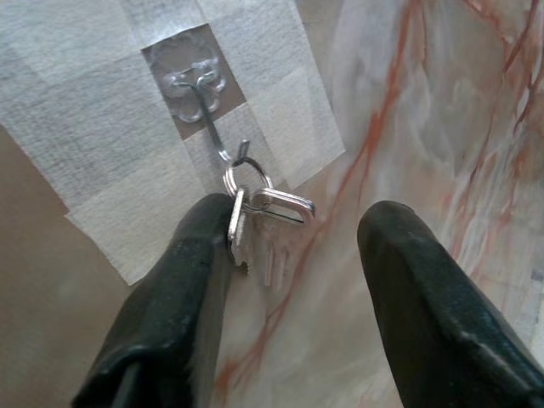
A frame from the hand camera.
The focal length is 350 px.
Estimate, in the real 3D scene, the distance from the keys at (256, 208) to the surface at (281, 202). (in millimeters)
~9 millimetres.

Work out how far the hook at (208, 119) is from the camera's viewpoint. (in millimeters)
~102 millimetres.

What is the depth value of the keys at (256, 208)? (in millimeters)
~119 millimetres.

Which lies at a shorter distance from the camera: the surface at (6, 227) or the surface at (281, 202)?
The surface at (6, 227).

